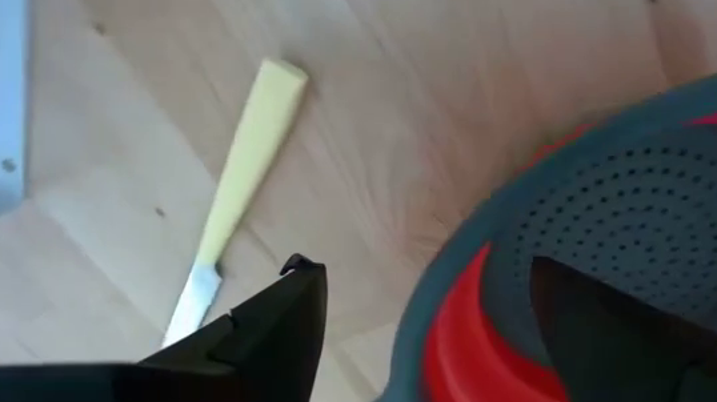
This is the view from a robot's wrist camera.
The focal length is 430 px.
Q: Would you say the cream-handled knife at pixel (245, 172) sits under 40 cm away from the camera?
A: Yes
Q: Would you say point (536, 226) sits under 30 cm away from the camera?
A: Yes
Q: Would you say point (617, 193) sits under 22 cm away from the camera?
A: Yes
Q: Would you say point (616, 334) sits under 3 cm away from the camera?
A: No
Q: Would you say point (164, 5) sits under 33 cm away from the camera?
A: Yes
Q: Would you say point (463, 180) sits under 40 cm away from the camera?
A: Yes
